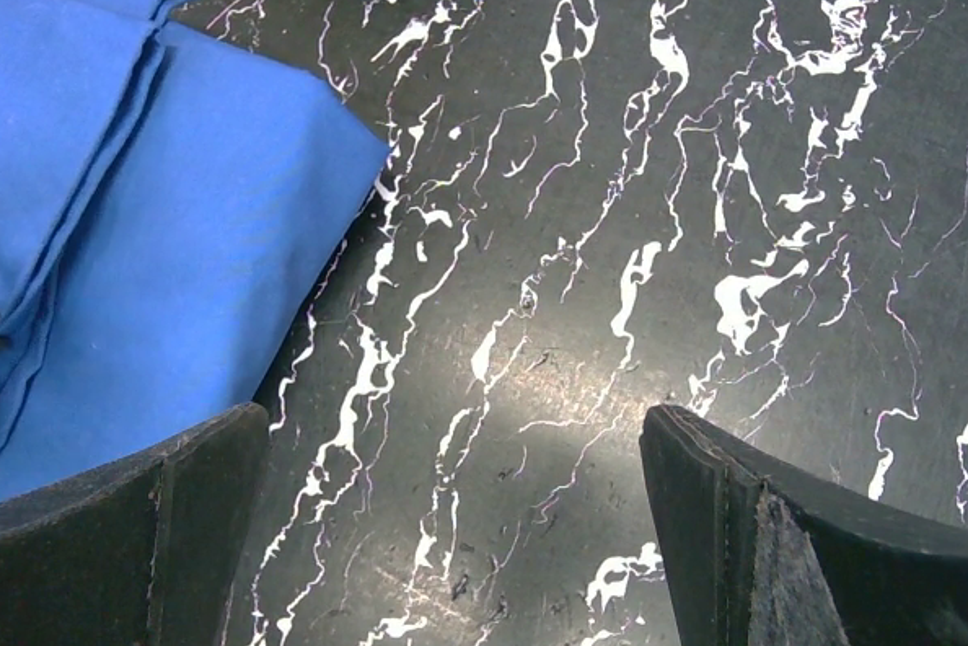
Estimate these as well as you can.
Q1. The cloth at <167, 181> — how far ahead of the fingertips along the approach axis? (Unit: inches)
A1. ~5.9 inches.

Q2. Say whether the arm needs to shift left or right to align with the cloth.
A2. Left.

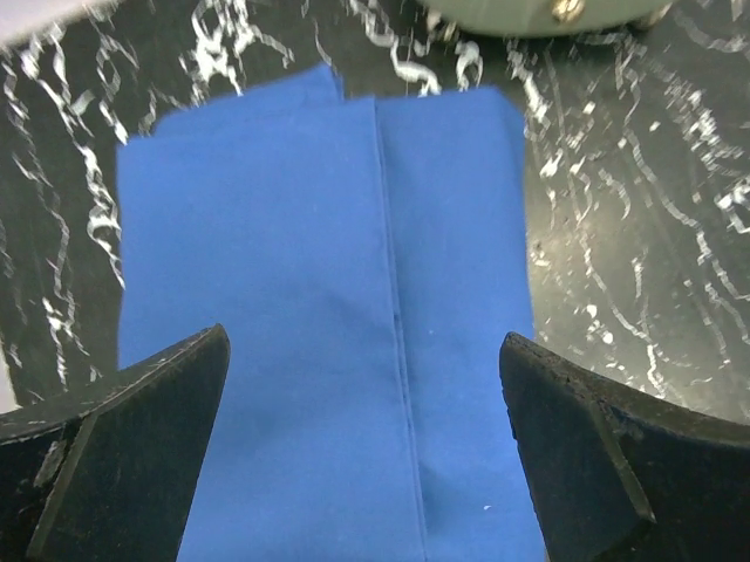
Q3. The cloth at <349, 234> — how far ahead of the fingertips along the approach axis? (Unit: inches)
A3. ~4.4 inches.

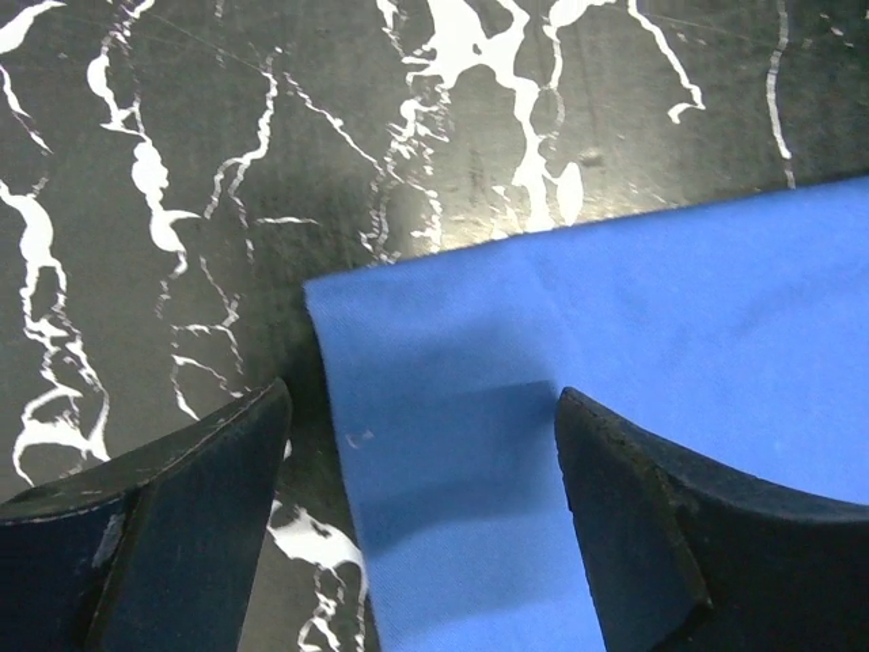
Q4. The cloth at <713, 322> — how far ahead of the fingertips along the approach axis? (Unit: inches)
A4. ~0.9 inches.

